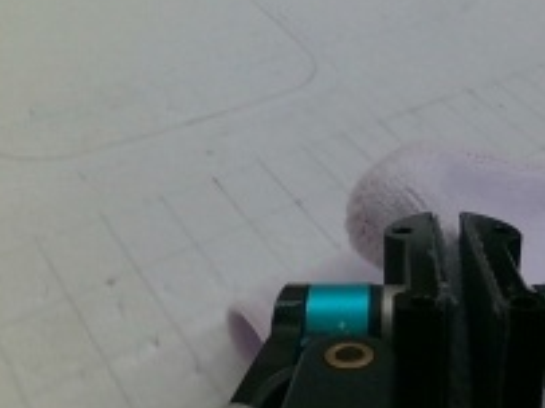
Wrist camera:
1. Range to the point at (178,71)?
roughly 263 millimeters
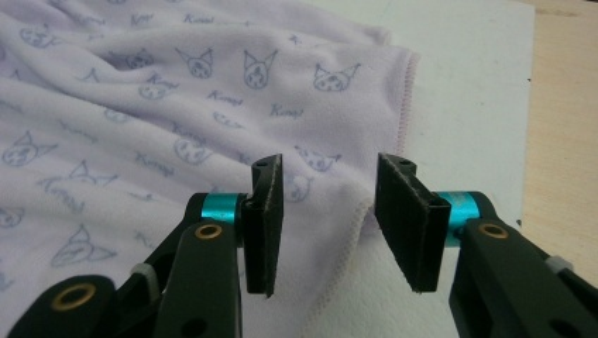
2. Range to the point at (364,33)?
roughly 247 millimeters
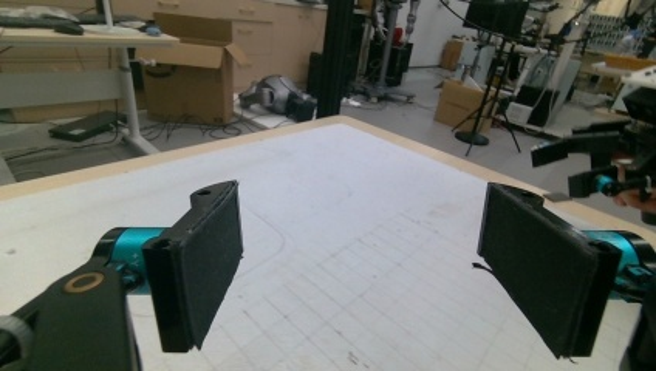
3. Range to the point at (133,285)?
roughly 71 millimeters
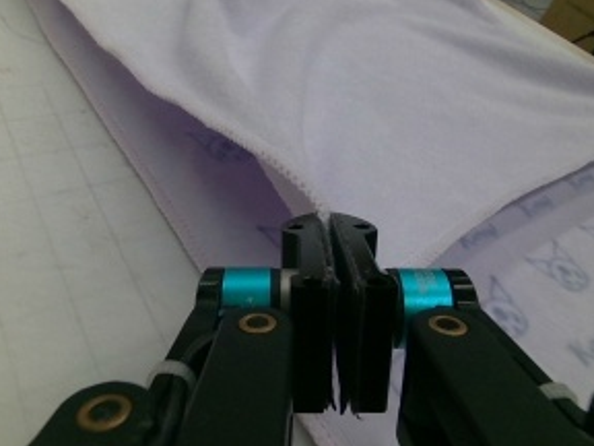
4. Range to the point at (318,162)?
roughly 205 millimeters
